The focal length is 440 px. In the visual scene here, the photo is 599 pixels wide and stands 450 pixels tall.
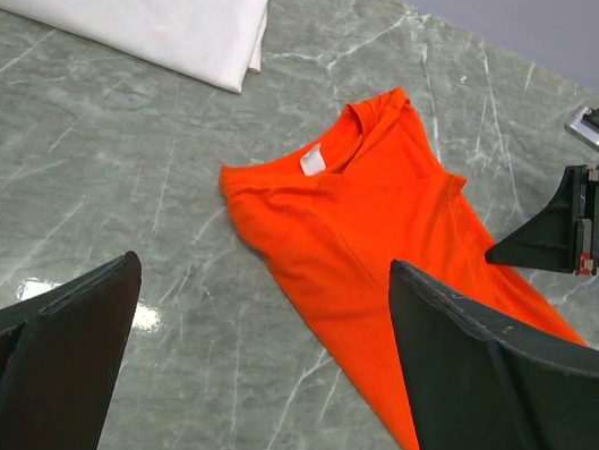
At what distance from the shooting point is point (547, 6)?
0.57 metres

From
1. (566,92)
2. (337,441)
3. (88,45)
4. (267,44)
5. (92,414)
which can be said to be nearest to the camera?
(92,414)

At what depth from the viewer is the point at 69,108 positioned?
0.37 m

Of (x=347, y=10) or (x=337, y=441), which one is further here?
(x=347, y=10)

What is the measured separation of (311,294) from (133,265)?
0.26 metres

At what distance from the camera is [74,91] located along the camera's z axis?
37.6 cm

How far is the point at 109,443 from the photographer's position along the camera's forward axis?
30.6cm

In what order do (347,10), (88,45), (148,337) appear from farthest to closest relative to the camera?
1. (347,10)
2. (88,45)
3. (148,337)

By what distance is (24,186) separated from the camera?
33.7 centimetres

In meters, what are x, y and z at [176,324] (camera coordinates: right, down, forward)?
(-0.098, 0.079, 0.348)

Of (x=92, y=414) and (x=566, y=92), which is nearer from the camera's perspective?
(x=92, y=414)

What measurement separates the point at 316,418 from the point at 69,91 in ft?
1.15

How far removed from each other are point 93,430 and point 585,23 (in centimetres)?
70.7

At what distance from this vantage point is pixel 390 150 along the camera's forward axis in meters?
0.47

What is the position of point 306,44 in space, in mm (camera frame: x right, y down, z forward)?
(8, -202, 493)

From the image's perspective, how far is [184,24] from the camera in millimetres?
417

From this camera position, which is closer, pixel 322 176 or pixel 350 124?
pixel 322 176

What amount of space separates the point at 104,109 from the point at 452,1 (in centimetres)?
46.1

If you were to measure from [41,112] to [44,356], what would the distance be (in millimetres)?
340

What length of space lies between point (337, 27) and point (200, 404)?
16.95 inches

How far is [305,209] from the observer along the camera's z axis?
0.41 m

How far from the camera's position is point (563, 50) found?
62.4 cm

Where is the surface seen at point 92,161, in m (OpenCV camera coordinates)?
(-0.174, -0.053, 0.363)
